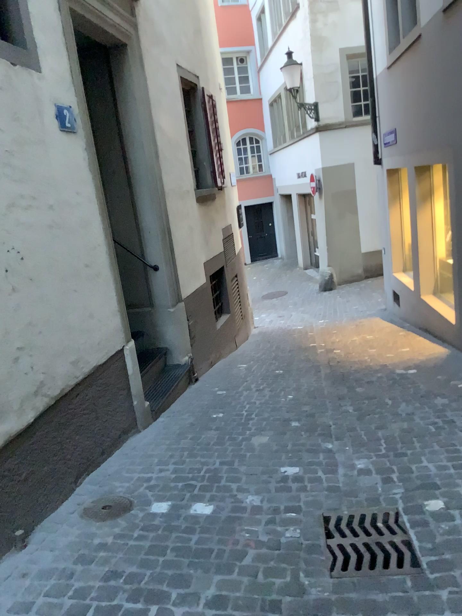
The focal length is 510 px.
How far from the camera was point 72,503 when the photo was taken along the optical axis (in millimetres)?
2760

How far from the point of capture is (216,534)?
239 cm

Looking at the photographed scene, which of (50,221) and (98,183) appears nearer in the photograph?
(50,221)

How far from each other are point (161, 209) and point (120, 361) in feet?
5.90

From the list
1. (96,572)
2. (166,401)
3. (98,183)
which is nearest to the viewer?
(96,572)

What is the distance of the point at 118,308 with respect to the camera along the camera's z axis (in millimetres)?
3684

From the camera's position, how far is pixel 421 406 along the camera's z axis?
12.6 feet

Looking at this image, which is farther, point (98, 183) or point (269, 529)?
point (98, 183)

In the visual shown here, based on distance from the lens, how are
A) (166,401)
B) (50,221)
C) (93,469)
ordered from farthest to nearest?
(166,401) → (93,469) → (50,221)

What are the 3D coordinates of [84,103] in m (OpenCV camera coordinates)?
(-1.00, -1.35, 3.50)

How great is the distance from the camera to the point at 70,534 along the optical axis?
244 cm

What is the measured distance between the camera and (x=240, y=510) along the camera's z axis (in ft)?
8.51

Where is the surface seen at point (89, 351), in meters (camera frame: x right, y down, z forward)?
(-0.89, 0.32, 3.22)

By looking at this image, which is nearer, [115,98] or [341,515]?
[341,515]

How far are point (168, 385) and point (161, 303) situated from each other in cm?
80

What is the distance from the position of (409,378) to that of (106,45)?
388 cm

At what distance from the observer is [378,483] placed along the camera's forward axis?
2742 millimetres

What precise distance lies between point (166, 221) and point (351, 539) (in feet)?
11.4

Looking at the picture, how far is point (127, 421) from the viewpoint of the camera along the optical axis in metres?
3.76

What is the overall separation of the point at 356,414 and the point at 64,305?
2290 millimetres

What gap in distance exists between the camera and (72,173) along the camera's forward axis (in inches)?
127

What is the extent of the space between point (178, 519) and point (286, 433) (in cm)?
129

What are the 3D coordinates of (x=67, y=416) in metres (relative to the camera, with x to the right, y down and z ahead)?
(-0.93, 0.66, 2.91)
